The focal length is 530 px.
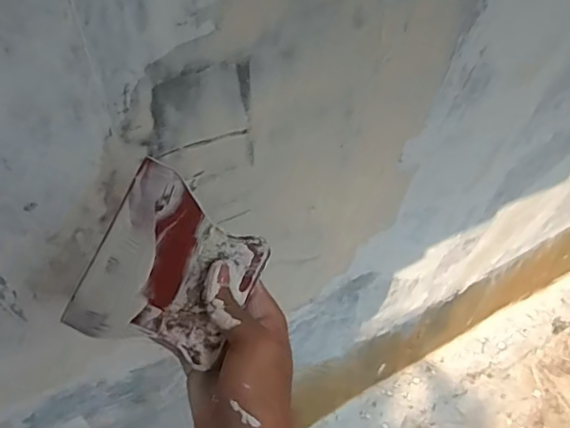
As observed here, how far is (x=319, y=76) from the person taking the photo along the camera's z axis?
43.4 cm

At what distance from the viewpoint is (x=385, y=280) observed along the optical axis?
0.902 metres

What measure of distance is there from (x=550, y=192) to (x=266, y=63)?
0.814 meters

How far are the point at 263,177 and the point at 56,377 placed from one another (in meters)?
0.338

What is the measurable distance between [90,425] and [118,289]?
1.576 ft

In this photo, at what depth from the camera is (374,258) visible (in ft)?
2.635

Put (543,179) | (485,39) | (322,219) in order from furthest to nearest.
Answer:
(543,179) → (322,219) → (485,39)

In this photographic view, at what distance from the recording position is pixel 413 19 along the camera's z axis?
1.450 ft

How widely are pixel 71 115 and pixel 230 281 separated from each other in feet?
0.495

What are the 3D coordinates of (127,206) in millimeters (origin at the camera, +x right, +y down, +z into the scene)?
(-106, -5, 353)

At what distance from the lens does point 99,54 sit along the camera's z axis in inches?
12.74

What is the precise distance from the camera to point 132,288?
0.349m

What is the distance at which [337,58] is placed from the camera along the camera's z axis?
42.8 centimetres

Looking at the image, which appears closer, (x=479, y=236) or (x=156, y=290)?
(x=156, y=290)

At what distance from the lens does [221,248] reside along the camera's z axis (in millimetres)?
350

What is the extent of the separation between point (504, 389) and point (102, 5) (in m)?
1.686

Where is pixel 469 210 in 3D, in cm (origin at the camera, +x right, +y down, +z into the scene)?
(30.3, -0.6, 86.3)

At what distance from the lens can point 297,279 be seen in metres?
0.716

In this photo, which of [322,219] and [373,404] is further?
[373,404]

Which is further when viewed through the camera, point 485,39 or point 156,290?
point 485,39

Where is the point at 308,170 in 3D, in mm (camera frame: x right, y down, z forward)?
(23, -44, 534)

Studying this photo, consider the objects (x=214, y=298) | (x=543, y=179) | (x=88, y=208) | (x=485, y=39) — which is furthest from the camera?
(x=543, y=179)

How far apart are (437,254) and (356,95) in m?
0.538
